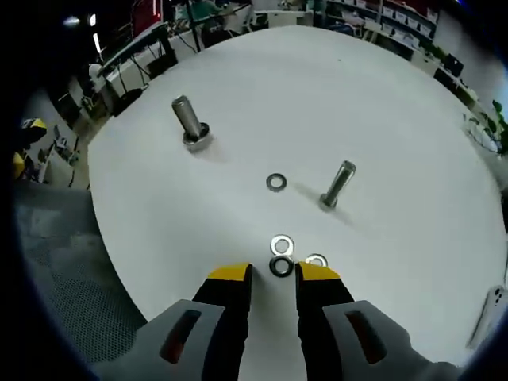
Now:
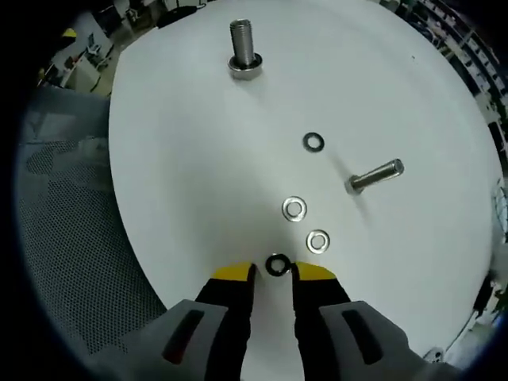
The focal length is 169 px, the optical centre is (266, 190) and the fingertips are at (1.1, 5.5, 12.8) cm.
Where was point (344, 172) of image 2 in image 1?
[313, 196]
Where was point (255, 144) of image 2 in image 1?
[226, 202]
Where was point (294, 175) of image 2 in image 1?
[269, 216]
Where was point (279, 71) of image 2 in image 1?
[226, 131]
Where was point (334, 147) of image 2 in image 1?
[295, 177]
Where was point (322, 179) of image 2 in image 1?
[296, 210]
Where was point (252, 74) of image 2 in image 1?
[205, 142]
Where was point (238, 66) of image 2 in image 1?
[191, 139]
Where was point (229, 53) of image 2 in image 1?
[180, 131]
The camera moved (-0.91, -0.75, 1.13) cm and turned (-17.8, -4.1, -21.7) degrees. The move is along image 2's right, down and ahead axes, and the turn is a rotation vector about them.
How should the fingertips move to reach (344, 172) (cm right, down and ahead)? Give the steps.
In image 1: (313, 196)
Lens distortion: too large to triangulate
Estimated depth ≈ 13.4 cm
Right of the camera ≈ 6.7 cm
Down from the camera ≈ -1.6 cm
From the fingertips = (right, down, depth) - fingertips = (6.7, -1.6, 13.4) - (1.1, 5.5, 12.8) = (5.6, -7.1, 0.6) cm
Between the fingers? no
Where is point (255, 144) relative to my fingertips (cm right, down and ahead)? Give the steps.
In image 1: (226, 202)
Lens distortion: small
Without the rotation = (226, 202) rotated by (17.8, 4.1, 21.7) degrees = (246, 136)
Shift in x = 246 - 255 = -9 px, too small to triangulate
Estimated depth ≈ 13.9 cm
Right of the camera ≈ -1.0 cm
Down from the camera ≈ -4.0 cm
From the fingertips = (right, down, depth) - fingertips = (-1.0, -4.0, 13.9) - (1.1, 5.5, 12.8) = (-2.1, -9.5, 1.1) cm
Between the fingers? no
